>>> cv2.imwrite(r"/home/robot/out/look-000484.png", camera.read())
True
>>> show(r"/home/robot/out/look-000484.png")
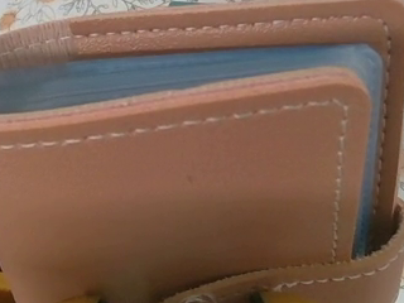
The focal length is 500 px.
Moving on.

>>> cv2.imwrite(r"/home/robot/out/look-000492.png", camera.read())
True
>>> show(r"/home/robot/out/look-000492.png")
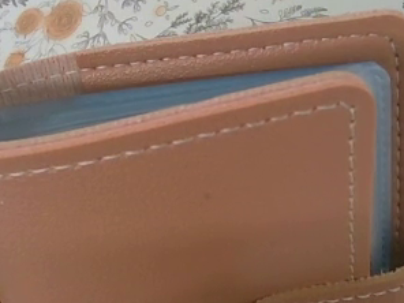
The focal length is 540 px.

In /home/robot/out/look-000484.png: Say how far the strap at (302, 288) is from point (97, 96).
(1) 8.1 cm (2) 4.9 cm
2
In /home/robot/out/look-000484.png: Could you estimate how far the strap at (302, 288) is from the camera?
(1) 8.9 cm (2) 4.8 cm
1
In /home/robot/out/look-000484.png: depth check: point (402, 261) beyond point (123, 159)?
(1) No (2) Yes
2
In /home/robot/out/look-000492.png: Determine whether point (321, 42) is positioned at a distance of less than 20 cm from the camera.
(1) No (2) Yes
2
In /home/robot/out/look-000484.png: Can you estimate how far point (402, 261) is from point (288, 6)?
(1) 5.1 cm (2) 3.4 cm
1
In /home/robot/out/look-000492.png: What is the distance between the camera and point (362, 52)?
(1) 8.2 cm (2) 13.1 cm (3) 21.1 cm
1
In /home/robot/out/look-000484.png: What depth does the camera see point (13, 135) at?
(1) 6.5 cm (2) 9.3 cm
1
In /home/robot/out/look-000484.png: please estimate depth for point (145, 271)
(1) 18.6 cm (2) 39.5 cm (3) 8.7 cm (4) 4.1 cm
3
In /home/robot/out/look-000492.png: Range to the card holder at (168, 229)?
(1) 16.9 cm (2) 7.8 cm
2
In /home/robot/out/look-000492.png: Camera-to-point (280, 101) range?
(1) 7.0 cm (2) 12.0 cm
1
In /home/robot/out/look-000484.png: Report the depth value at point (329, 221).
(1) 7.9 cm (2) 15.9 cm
1
